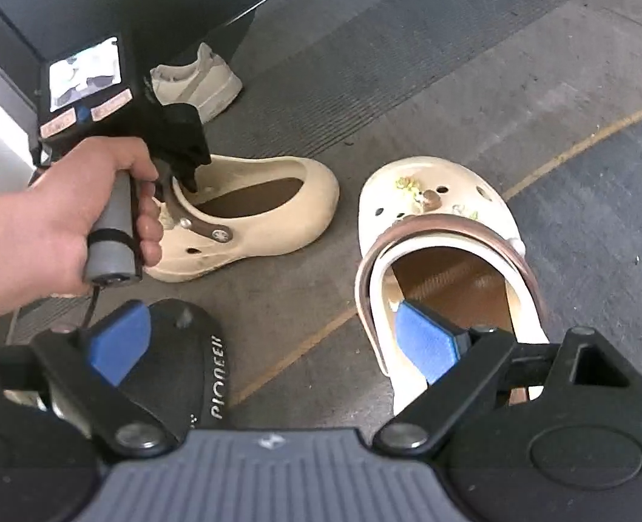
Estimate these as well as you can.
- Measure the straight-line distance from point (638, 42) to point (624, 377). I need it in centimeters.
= 46.4
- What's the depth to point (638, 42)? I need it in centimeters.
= 35.2
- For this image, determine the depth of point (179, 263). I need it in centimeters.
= 45.4
